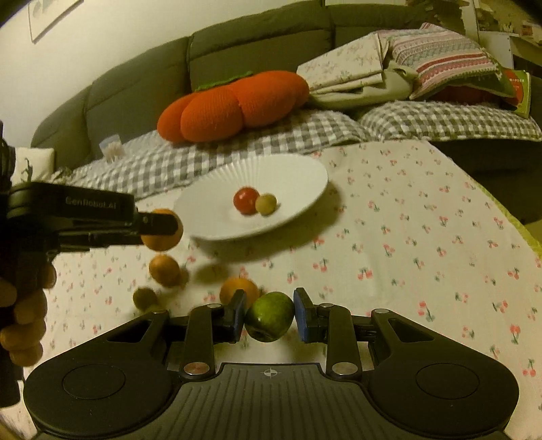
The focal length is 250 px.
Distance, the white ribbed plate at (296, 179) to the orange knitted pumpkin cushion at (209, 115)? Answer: approx 22.2 cm
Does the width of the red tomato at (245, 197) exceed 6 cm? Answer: No.
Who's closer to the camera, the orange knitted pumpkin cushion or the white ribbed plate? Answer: The nearer one is the white ribbed plate.
